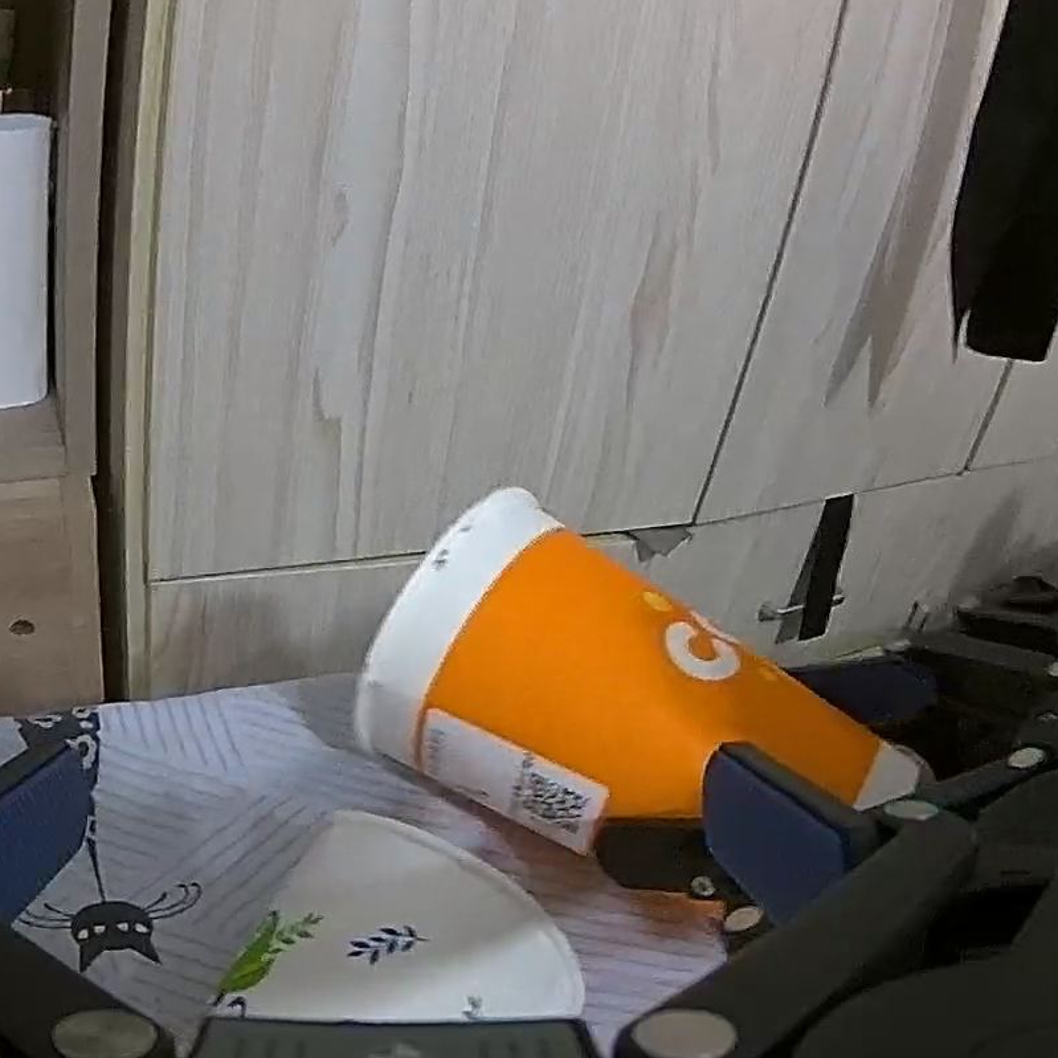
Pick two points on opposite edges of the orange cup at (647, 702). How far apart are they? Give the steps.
Physical size ≈ 6.6 cm
Opposite edges: (554, 839), (705, 619)
Apparent size = √((705 − 554)² + (839 − 619)²) = 267 px
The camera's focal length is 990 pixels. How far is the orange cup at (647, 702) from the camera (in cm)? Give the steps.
Distance = focal length × physical size / apparent size = 990 × 6.6 / 267 = 24.5 cm
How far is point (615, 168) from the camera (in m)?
0.50
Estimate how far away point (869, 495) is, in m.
0.78
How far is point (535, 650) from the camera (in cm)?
23.1
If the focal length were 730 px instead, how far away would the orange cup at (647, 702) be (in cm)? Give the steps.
Distance = focal length × physical size / apparent size = 730 × 6.6 / 267 = 18.0 cm
